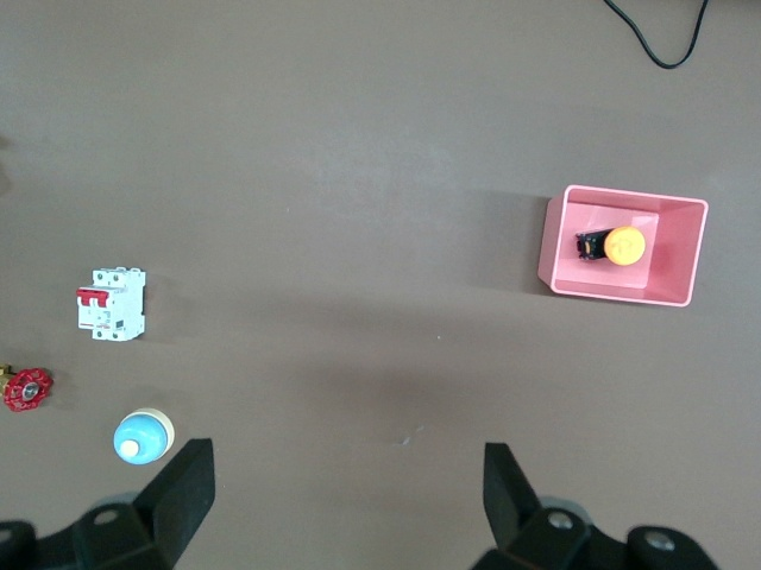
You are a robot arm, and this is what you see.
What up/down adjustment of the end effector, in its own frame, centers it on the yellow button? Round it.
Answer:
Up by 7 cm.
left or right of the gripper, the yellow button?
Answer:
Right.
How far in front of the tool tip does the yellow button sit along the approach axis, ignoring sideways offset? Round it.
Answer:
29 cm.
